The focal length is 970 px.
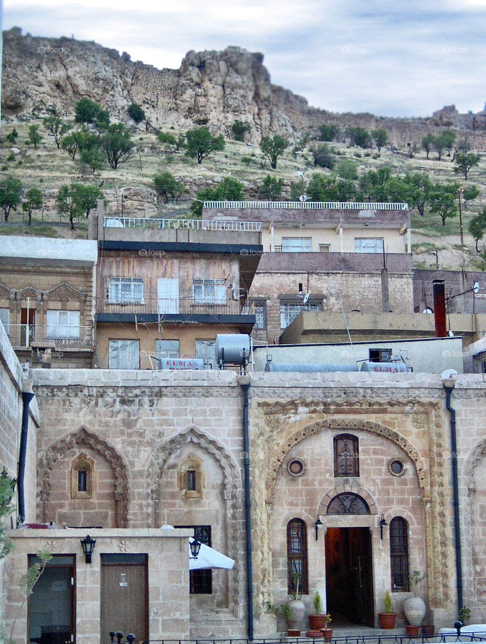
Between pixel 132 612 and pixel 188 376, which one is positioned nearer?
pixel 132 612

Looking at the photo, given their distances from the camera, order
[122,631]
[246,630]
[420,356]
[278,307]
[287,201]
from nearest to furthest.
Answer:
[122,631] → [246,630] → [420,356] → [278,307] → [287,201]

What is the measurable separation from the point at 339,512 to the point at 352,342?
7668 millimetres

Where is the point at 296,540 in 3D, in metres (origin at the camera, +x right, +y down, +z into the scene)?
(1.56, 6.37, 28.39)

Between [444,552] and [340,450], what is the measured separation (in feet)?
13.6

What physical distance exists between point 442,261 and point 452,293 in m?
24.2

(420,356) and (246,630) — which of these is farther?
(420,356)

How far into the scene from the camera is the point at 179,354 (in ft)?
127

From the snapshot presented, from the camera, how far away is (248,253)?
131 feet

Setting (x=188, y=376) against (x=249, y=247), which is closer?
(x=188, y=376)

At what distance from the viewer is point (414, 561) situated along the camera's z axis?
93.9 feet

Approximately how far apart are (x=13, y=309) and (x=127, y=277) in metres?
5.15

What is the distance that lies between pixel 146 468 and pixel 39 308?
11.4 m

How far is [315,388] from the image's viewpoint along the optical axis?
1137 inches

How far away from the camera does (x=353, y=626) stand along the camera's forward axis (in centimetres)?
2891

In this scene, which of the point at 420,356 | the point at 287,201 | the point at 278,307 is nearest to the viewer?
the point at 420,356

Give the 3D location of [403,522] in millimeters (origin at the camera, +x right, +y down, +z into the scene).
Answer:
(4775, 5959, 29031)

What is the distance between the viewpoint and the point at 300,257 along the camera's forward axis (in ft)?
172

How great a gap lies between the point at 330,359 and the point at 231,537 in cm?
905

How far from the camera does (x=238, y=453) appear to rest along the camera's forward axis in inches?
1102

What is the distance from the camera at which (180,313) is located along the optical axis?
1534 inches

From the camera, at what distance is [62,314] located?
121 feet

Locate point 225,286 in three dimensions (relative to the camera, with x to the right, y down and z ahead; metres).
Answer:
(-0.74, -1.45, 39.94)
